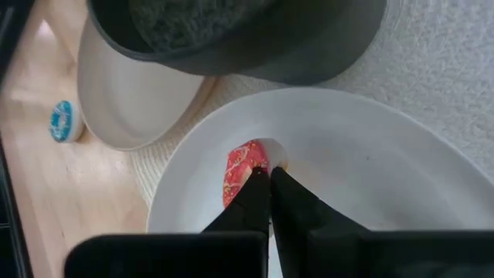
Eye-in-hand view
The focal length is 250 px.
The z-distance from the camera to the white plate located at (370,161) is 0.121 m.
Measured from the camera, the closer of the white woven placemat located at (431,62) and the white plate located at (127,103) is the white woven placemat.
